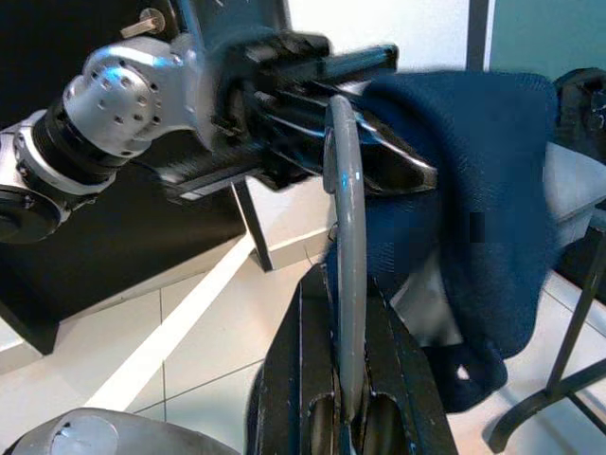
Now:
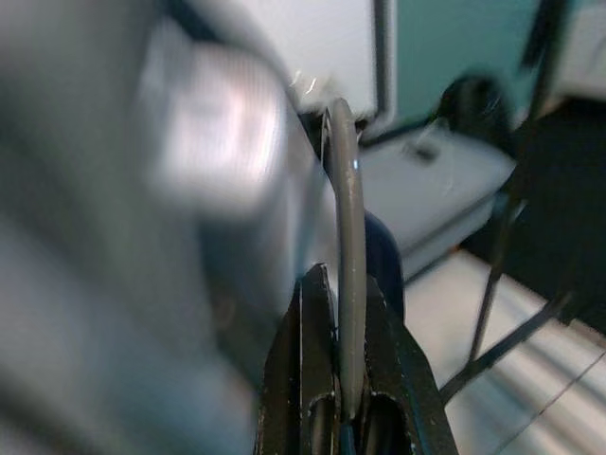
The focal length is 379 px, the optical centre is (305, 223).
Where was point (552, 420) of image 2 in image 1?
out of view
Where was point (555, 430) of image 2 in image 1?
out of view
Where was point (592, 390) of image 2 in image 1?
out of view
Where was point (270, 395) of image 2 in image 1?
on the gripper
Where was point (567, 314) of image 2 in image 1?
out of view
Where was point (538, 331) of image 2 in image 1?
out of view
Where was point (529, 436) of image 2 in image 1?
out of view
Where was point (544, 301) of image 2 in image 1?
out of view
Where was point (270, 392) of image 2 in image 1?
on the gripper
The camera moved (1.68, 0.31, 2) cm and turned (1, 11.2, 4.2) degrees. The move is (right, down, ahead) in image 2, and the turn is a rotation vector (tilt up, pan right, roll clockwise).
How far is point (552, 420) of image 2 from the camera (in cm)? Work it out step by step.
Match in image 1: out of view, so can't triangulate
Depth by eye ≈ 78.4 cm
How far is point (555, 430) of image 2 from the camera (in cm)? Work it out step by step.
Match in image 1: out of view, so can't triangulate
Depth by eye ≈ 77.5 cm
